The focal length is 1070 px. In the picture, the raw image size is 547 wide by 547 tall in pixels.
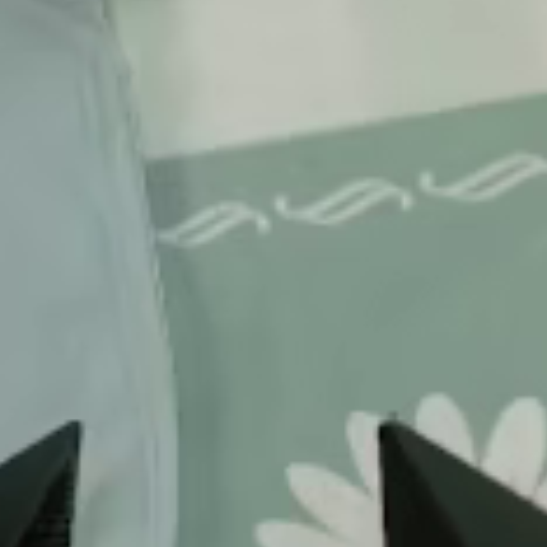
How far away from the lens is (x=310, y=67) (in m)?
0.27

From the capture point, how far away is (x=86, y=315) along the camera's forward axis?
287mm

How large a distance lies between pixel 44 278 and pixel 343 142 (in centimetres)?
8.8

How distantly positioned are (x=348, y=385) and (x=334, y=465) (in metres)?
0.02

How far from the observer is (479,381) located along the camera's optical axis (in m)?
0.28

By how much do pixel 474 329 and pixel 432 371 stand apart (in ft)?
0.05

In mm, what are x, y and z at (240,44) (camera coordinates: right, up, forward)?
(-8, 57, 266)

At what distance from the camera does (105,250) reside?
0.925 feet

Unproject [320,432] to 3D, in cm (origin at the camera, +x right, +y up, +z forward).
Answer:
(1.2, -4.3, 28.9)

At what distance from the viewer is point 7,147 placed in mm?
278

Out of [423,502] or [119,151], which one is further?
[119,151]

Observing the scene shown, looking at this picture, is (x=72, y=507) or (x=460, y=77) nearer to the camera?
(x=72, y=507)

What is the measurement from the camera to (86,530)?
0.30 metres

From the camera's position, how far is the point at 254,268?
0.28 m

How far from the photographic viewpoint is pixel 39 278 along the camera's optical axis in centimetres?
28.6

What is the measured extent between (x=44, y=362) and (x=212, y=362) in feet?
0.15

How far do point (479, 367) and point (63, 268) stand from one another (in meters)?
0.11

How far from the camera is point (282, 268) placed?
27.9cm

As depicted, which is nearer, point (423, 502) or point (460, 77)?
point (423, 502)

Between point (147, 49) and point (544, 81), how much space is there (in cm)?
9.8

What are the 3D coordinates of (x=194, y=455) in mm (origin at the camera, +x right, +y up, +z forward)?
(-22, -50, 296)
